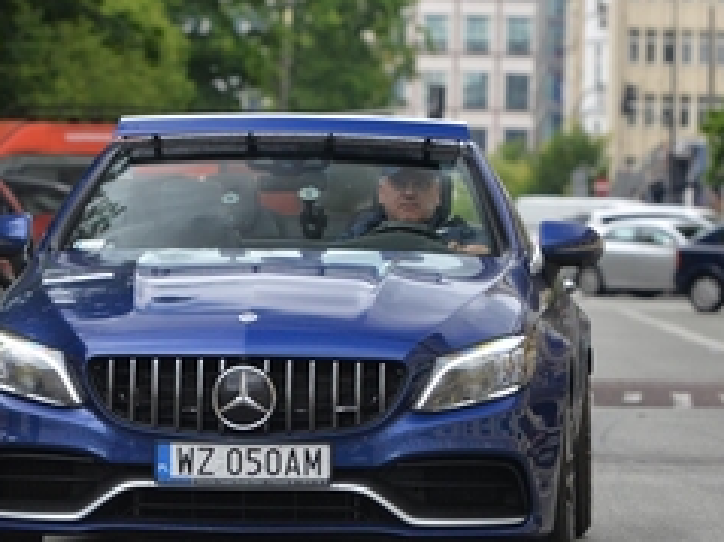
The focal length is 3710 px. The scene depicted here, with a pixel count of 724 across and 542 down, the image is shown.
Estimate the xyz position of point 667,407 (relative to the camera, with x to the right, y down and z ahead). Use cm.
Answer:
(212, 95, 2583)

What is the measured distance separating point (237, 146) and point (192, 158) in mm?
171

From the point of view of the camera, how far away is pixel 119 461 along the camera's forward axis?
37.4 feet

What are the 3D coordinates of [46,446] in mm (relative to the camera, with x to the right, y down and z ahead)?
(-976, 544, 11468)

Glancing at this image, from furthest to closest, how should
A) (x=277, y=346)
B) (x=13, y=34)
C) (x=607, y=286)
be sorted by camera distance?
(x=607, y=286) → (x=13, y=34) → (x=277, y=346)

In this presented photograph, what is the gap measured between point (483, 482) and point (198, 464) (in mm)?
906

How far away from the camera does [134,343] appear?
11.4 metres

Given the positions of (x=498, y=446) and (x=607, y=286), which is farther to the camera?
(x=607, y=286)

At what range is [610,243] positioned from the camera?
69679mm

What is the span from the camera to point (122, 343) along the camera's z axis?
37.6 ft

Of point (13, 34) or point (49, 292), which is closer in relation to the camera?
point (49, 292)

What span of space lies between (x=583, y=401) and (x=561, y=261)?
20.9 inches

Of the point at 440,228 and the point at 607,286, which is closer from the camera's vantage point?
the point at 440,228

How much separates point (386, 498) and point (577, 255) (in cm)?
175

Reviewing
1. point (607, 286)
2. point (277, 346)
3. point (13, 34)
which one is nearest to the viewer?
point (277, 346)

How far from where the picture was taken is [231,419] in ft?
37.4

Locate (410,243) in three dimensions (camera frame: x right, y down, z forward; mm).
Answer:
(166, -93, 12712)

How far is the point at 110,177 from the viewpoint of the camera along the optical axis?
43.1 feet

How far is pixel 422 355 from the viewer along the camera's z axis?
11468 millimetres

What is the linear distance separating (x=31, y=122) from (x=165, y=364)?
3304cm

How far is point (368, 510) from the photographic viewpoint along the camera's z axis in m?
11.5

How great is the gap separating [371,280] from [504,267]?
0.59m

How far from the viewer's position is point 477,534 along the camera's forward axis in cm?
1160
